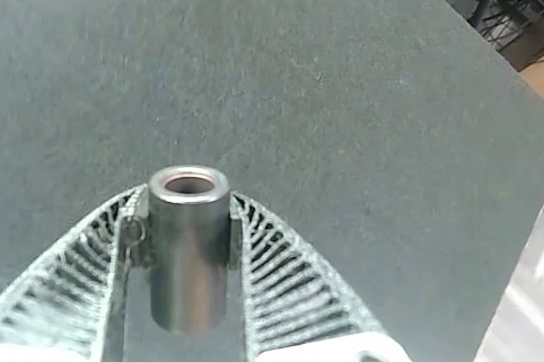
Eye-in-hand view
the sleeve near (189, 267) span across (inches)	0.8
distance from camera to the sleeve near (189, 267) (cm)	11.9
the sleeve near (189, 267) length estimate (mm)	41
